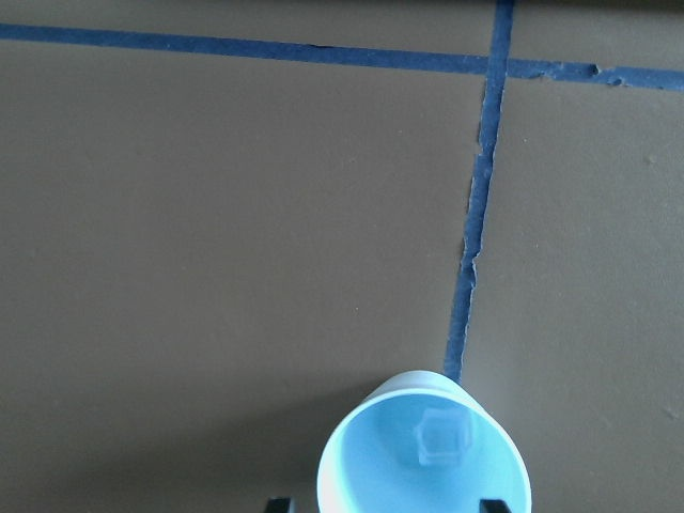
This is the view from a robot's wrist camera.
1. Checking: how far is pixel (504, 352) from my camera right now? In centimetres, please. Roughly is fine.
25
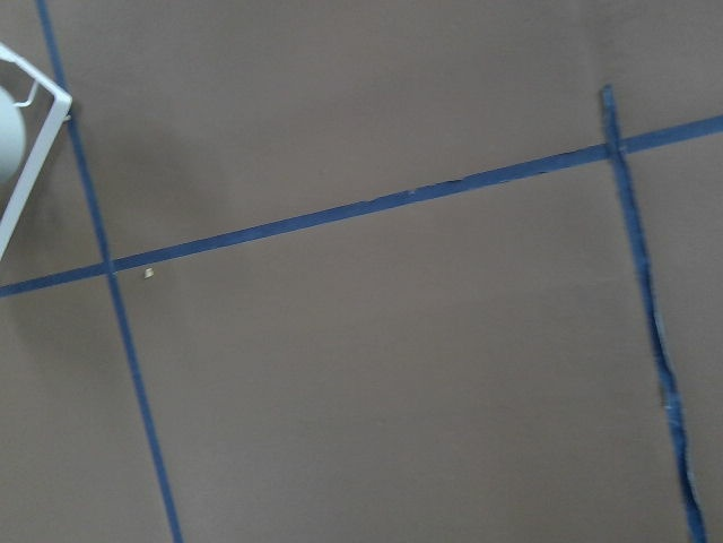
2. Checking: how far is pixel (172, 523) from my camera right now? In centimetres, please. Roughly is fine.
45
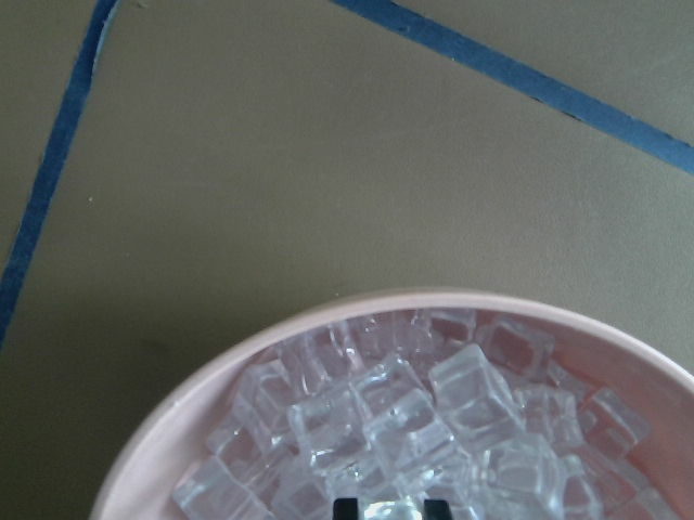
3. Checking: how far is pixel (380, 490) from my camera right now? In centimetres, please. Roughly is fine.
16
